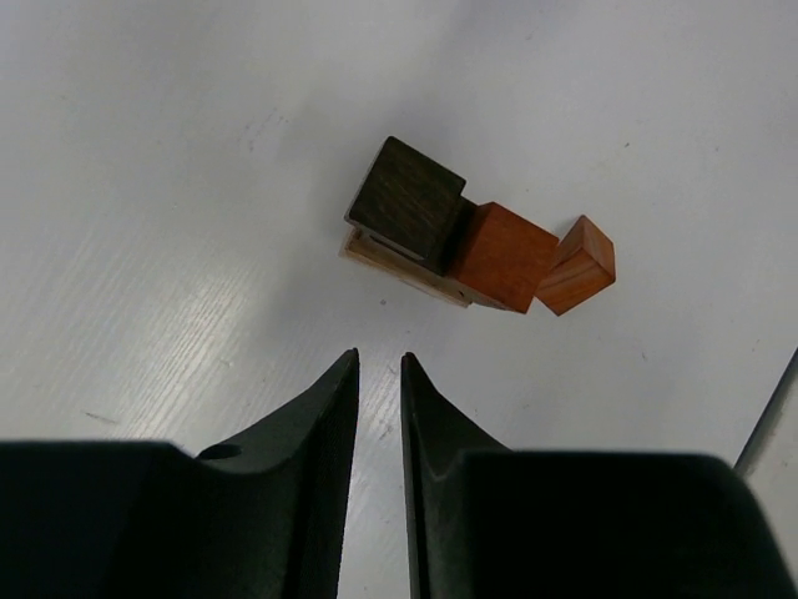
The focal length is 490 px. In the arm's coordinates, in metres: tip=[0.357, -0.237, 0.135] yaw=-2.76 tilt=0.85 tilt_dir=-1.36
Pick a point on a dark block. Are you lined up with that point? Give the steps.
Dark block: pixel (408, 202)
Spot straight below the gripper: (343, 322)
Gap right in the image: about 0.010 m
Gap up in the image: about 0.050 m
Image right, in the arm's axes = (cos(yaw), sin(yaw)) = (cos(-2.76), sin(-2.76)) = (-0.928, -0.372)
Image up, in the arm's axes = (-sin(yaw), cos(yaw)) = (0.372, -0.928)
Move = gap right * image right + gap up * image up = 0.010 * (-0.928, -0.372) + 0.050 * (0.372, -0.928) = (0.009, -0.050) m
Goal = tip + move = (0.357, -0.237) + (0.009, -0.050) = (0.366, -0.287) m
Length of the move = sqrt(0.009^2 + (-0.050)^2) = 0.051 m
Lined up (within 0.02 m)? 0.051 >= 0.02, so no
